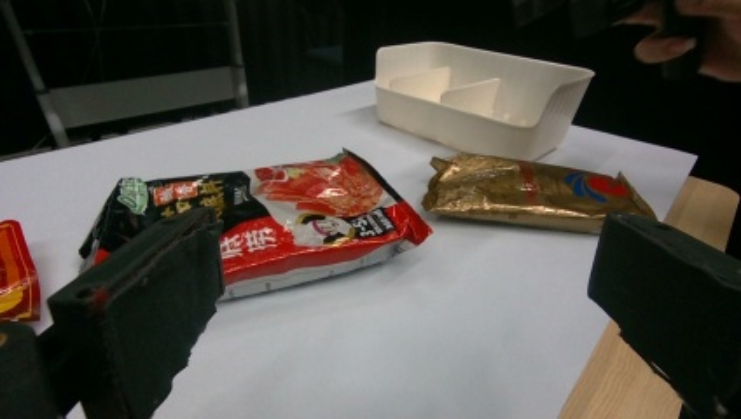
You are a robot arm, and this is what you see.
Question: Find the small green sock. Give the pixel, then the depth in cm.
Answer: not in view

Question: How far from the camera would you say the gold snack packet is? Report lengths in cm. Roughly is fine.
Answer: 32

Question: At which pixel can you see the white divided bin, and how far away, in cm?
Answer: <481, 96>, 49 cm

